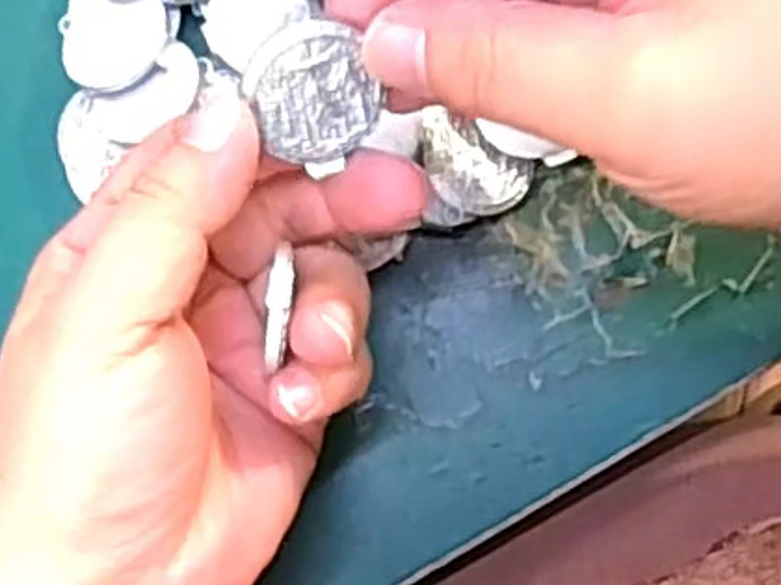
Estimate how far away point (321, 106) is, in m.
0.218
